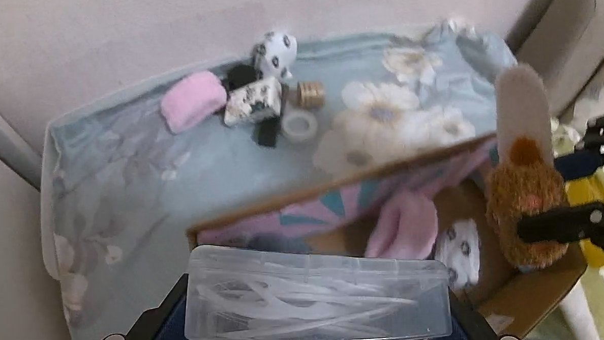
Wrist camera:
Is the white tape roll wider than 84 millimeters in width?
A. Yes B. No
B. No
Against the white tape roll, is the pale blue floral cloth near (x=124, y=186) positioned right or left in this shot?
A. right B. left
B. left
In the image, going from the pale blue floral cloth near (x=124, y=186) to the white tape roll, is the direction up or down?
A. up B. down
A. up
